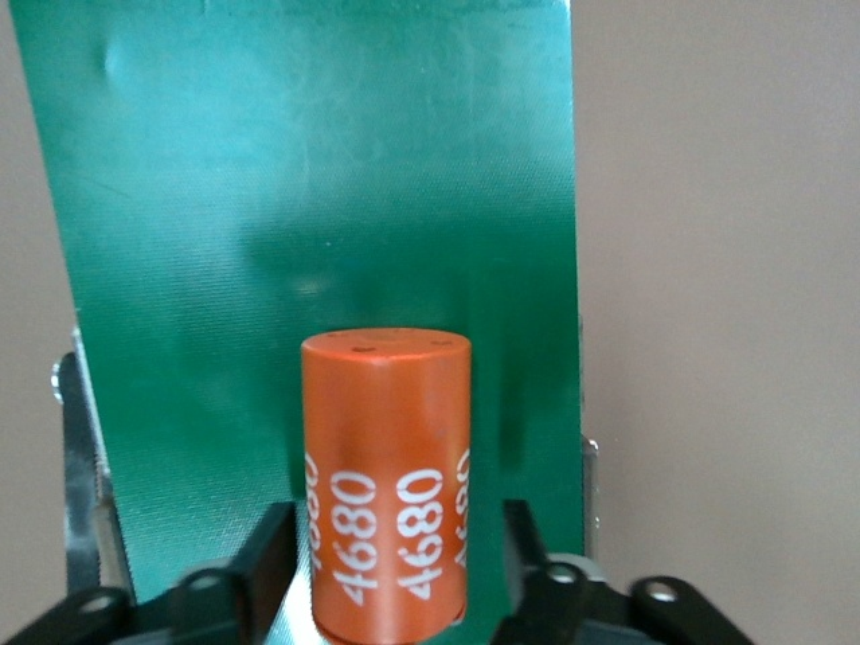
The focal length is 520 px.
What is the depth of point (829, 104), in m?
0.24
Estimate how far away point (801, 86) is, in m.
0.23
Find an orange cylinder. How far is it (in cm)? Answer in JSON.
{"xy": [387, 484], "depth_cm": 12.0}
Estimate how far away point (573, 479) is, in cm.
17.3
